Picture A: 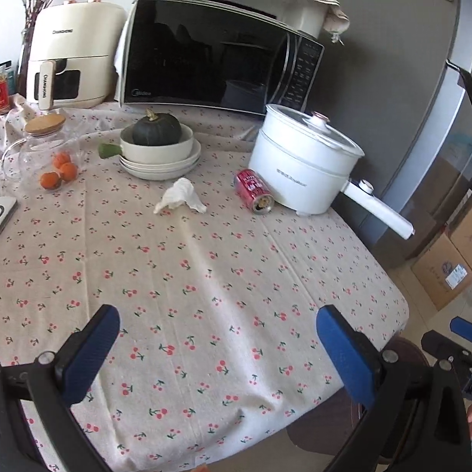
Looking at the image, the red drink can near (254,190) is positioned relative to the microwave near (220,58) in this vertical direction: down.
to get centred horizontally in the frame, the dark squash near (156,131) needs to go right.
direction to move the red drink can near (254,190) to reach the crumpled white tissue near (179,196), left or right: left
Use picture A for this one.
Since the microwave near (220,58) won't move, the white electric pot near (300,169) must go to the left in the image to meet it.
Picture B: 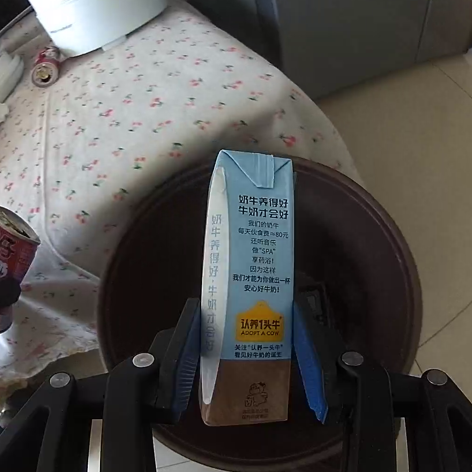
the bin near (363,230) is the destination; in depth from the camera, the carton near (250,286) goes farther
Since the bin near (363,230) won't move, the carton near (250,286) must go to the right in the image to meet it.
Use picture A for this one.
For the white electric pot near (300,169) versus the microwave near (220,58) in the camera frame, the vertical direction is down.
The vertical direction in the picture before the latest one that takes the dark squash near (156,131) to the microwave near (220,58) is up.
